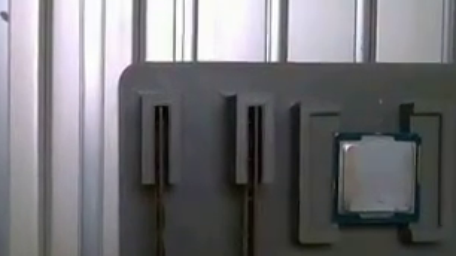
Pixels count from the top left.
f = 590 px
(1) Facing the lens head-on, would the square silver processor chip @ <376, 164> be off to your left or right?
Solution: left
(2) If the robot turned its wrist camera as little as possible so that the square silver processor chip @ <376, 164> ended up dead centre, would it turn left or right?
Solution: right
